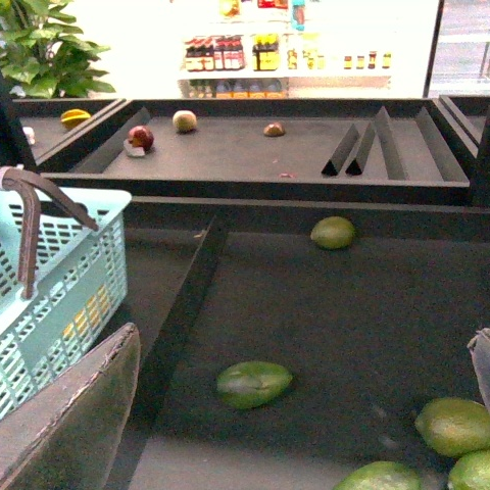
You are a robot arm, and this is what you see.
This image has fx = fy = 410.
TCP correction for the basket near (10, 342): Left 0.278 meters; down 0.220 meters.
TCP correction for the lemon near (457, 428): Right 0.190 meters; down 0.312 meters.
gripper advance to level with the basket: 0.234 meters.
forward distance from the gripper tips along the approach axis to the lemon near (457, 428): 0.204 meters.
